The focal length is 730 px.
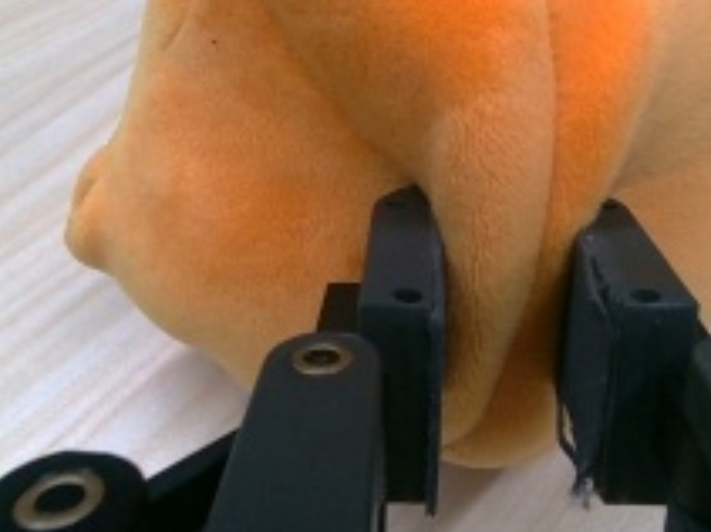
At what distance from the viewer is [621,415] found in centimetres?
7.7

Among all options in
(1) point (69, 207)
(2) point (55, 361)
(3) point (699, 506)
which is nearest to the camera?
(3) point (699, 506)

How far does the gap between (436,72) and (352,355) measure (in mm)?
35

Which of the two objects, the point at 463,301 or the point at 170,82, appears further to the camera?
the point at 170,82

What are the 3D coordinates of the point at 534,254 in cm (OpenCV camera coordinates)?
(2.2, -0.2, 8.9)

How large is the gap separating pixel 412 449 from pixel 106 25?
217 mm

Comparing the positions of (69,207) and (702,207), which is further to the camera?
(69,207)

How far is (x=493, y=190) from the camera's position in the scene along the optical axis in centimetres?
8.5

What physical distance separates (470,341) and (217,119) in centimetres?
4.9

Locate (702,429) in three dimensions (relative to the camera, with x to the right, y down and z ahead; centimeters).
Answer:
(3.2, 1.5, 6.6)

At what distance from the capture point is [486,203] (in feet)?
0.28

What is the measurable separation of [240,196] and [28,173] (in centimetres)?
12.9

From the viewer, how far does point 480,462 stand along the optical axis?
11.3cm

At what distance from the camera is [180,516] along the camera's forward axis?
68mm

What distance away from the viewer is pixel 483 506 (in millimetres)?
150

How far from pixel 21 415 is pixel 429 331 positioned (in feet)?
0.41

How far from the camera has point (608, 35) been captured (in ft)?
0.27

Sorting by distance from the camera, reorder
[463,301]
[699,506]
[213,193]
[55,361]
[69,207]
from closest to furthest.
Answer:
[699,506] → [463,301] → [213,193] → [55,361] → [69,207]

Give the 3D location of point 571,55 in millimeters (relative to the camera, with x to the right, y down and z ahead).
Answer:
(26, -25, 84)

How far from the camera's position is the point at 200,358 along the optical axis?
175 mm

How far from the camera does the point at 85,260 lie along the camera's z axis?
0.525 ft

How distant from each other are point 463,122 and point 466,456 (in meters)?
0.05
